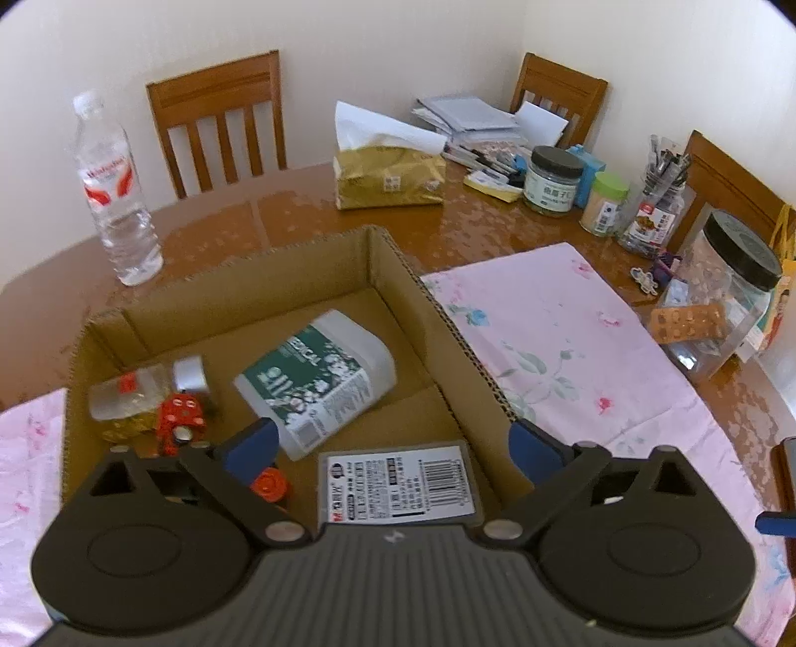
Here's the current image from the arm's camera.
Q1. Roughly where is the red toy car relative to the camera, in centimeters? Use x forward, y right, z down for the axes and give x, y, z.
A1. 17.3, -11.6, 4.8

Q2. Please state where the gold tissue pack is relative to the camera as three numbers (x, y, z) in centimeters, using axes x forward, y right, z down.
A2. 40.5, -0.6, -18.0

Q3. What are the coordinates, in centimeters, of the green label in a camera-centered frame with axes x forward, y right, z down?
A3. 20.3, -4.2, 2.5

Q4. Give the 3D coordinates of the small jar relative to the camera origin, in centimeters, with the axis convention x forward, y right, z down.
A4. 19.2, -16.5, 4.1

